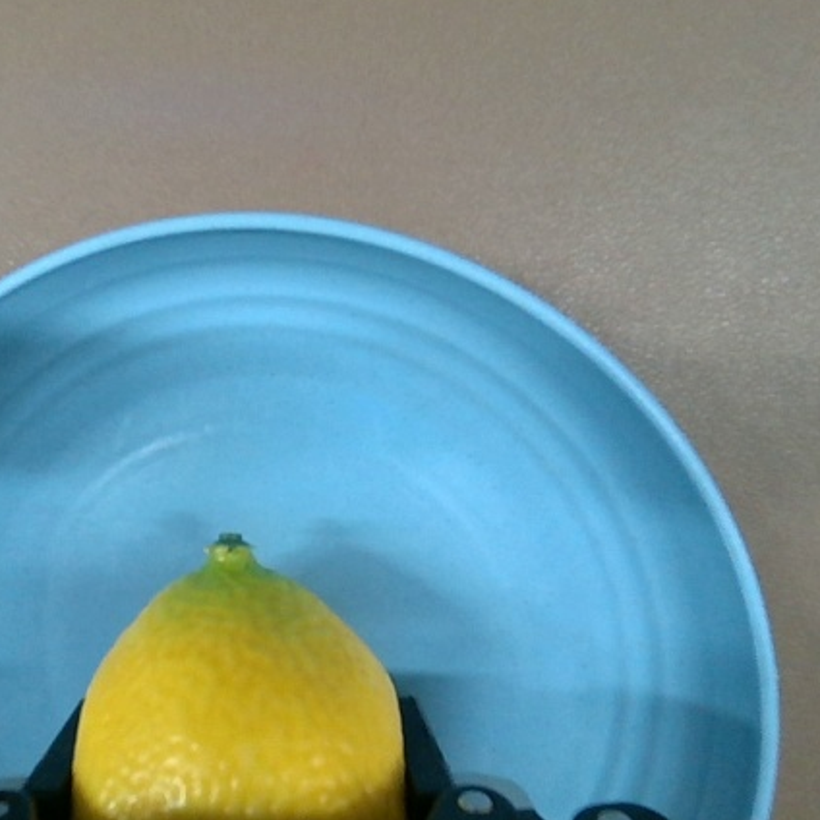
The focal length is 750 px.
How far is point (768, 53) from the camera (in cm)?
14.2
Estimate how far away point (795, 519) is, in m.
0.153
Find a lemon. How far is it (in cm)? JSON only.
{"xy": [238, 751], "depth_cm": 10.8}
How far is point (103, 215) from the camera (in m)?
0.164
